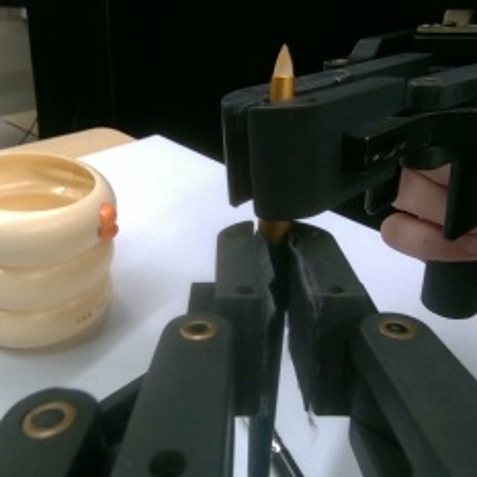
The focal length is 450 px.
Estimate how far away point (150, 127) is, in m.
1.418
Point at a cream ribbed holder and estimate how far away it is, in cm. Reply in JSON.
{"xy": [17, 297], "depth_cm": 25.4}
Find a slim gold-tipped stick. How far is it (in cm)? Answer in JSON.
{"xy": [273, 228], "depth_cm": 9.3}
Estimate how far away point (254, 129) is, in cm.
9.1
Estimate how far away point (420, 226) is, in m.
0.179
